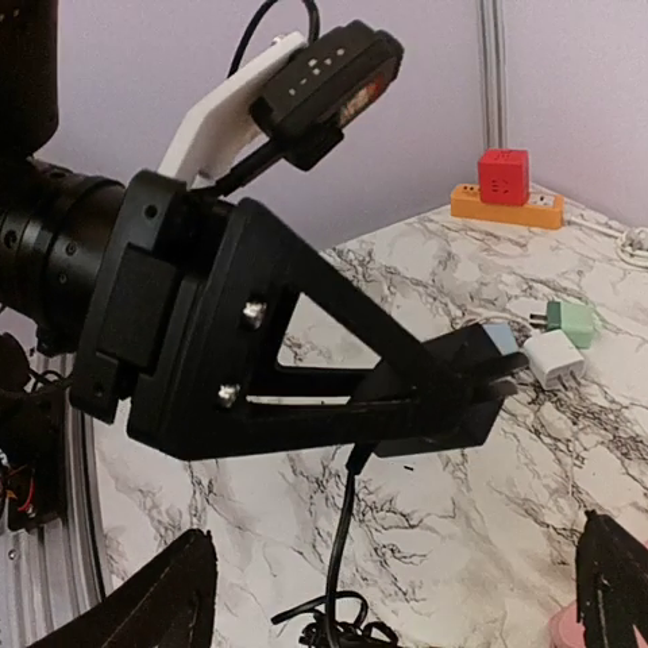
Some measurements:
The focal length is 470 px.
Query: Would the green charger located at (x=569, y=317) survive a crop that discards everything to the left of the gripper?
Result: yes
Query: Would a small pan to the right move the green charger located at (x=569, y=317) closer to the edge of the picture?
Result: no
